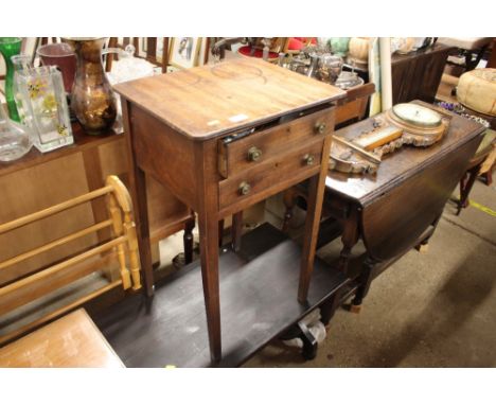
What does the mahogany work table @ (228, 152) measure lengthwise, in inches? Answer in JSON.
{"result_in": 31.0}
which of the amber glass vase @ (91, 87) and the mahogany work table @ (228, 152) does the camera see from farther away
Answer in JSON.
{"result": "amber glass vase"}
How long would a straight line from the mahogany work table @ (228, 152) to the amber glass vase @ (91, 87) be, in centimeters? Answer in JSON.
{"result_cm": 59.1}
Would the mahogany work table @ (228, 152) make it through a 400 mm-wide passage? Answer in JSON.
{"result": false}
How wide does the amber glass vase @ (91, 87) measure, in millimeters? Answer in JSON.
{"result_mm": 112}
